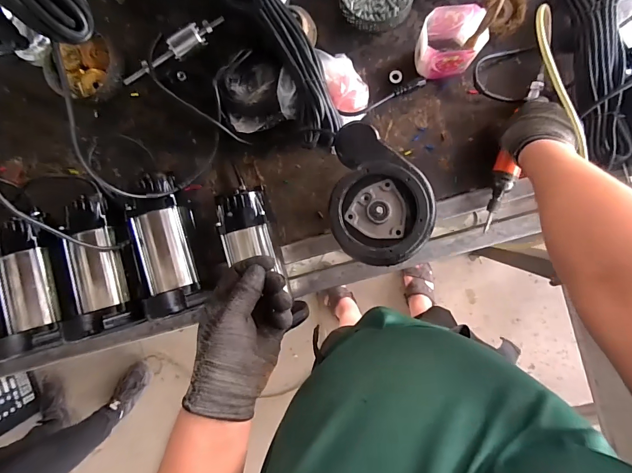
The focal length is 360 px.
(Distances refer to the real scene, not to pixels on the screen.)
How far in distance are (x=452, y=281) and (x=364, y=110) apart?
959 millimetres

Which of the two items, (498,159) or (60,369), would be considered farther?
(60,369)

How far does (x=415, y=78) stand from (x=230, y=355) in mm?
537

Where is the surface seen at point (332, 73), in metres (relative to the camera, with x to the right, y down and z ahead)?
(0.028, -0.275, 0.583)

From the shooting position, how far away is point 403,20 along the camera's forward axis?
61.8 cm

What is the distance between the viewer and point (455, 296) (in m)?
1.383

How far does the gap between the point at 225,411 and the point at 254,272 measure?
0.429 ft

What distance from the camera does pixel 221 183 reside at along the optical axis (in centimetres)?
66.3

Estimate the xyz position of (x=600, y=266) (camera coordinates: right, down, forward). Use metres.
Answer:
(0.247, 0.025, 0.310)

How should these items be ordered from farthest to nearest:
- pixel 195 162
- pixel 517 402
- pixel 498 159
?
pixel 195 162, pixel 498 159, pixel 517 402

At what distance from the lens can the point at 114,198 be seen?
2.071ft

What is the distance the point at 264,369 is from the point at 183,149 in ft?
1.527

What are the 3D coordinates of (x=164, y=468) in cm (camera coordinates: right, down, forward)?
(-13.8, 21.1, 34.1)

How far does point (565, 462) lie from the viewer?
217 millimetres

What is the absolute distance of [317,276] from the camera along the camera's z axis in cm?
65.3

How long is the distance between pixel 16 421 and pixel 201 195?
4.655 ft

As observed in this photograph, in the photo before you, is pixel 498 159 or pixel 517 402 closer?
pixel 517 402

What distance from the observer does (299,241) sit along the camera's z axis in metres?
0.651

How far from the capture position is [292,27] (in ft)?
1.812

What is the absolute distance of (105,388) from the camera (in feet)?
4.900

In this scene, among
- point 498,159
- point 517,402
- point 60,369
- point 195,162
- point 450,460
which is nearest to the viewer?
point 450,460

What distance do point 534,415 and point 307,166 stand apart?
0.486m

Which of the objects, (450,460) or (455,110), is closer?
(450,460)
